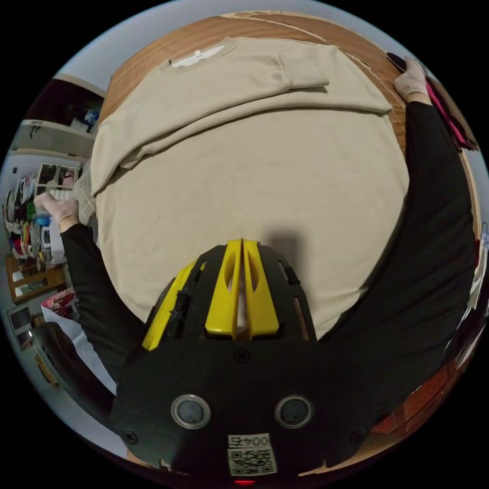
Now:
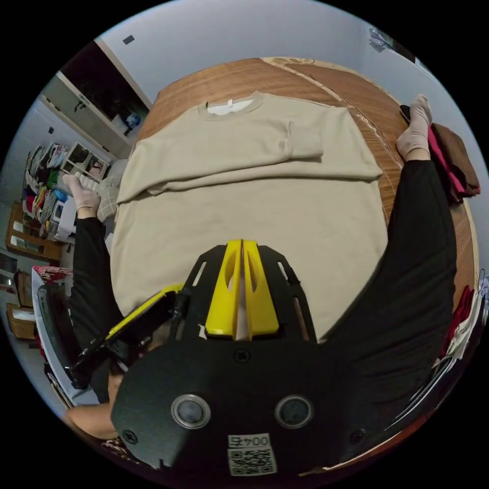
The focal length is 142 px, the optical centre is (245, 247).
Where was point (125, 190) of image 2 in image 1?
[97, 177]
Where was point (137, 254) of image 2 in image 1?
[130, 242]
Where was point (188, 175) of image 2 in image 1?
[166, 130]
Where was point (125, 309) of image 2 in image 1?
[138, 310]
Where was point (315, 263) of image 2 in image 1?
[346, 203]
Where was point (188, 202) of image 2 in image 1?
[173, 161]
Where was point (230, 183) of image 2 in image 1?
[222, 125]
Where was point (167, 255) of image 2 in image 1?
[165, 231]
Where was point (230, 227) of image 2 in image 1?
[236, 175]
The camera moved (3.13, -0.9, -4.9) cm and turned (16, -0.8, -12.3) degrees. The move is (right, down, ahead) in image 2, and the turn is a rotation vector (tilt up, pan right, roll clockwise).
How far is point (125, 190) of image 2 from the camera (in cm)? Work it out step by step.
Same point in image 1: (97, 177)
Lens distortion: too large to triangulate
Depth by eye ≈ 28.9 cm
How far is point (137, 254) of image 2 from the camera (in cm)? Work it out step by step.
Same point in image 1: (130, 242)
Lens distortion: too large to triangulate
Depth by eye ≈ 26.8 cm
